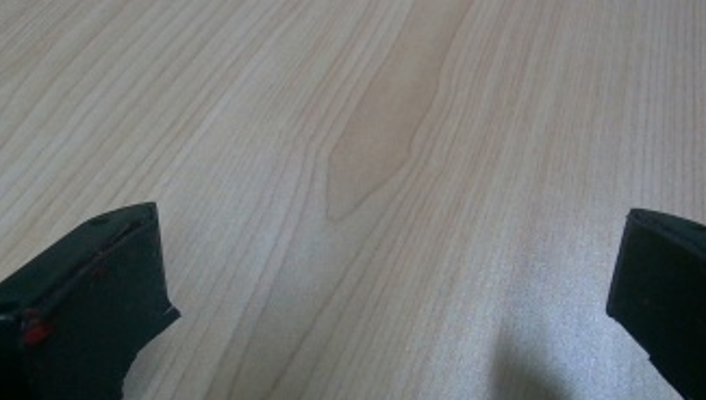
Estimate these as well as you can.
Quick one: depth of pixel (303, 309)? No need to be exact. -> Pixel (303, 309) lies at roughly 12 cm from the camera.
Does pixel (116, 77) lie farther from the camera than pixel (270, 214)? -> Yes.
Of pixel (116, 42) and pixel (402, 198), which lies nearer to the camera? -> Of the two, pixel (116, 42) and pixel (402, 198), the one nearest the camera is pixel (402, 198).
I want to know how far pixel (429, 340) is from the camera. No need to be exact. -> The picture puts pixel (429, 340) at a depth of 11 cm.
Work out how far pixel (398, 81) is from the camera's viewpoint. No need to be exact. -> Looking through the camera, pixel (398, 81) is about 17 cm away.
